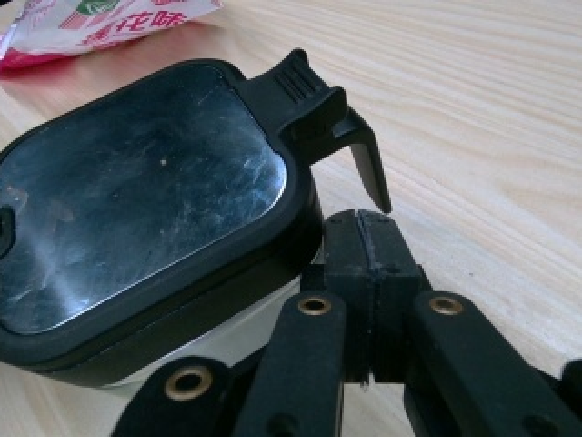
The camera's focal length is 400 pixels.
* **the raised latch at <337, 128> distance from the point at <286, 22>:** 211mm.
* **the point at <326, 73>/the raised latch at <337, 128> farther from lens:** The point at <326, 73>.
* **lens-to-point at <242, 50> distance:** 280mm.
* **depth to the point at <160, 235>:** 94mm.
* **farther of the point at <131, 35> and the point at <233, 306>:** The point at <131, 35>.
* **depth margin the point at <286, 22> over the point at <284, 152>:** 188mm.
* **Distance (the point at <284, 152>, the point at <326, 73>):** 164mm.
* **Distance (the point at <233, 306>, the point at <131, 35>):** 291mm.
